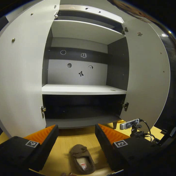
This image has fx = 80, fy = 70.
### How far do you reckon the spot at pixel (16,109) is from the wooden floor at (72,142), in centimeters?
approximately 39.2 cm

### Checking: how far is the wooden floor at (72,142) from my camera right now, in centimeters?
approximately 33.8 cm

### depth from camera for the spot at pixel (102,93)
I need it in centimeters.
approximately 38.6 cm

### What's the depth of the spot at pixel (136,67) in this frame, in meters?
approximately 0.366 m

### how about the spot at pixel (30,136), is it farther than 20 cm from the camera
nope

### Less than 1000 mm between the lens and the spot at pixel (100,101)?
yep

